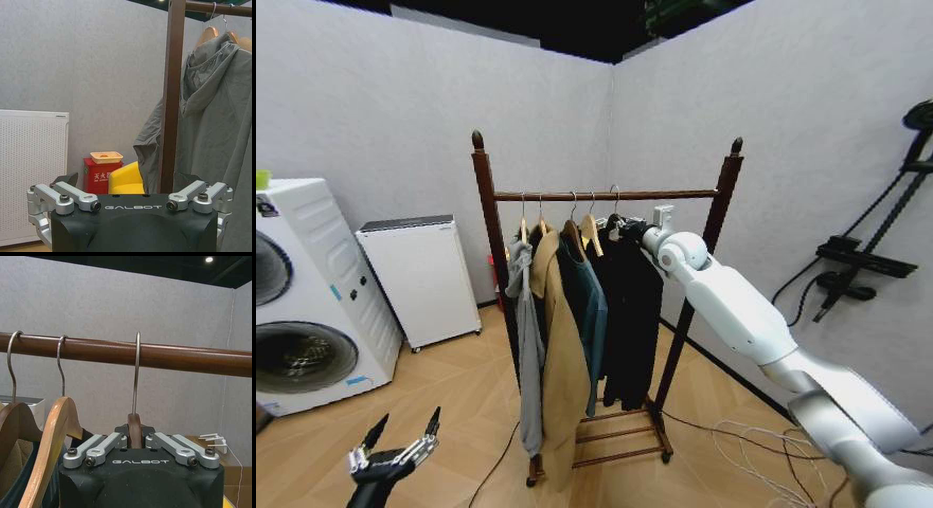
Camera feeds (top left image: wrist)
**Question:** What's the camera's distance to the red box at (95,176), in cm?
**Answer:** Approx. 156.8 cm

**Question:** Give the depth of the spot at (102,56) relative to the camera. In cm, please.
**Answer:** Approx. 203.1 cm

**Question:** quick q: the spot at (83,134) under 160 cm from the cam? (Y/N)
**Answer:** N

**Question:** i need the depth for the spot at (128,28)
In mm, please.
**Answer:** Approx. 2106 mm

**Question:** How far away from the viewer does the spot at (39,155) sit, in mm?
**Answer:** Approx. 1439 mm

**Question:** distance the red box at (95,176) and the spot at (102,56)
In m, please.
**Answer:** Approx. 1.165 m

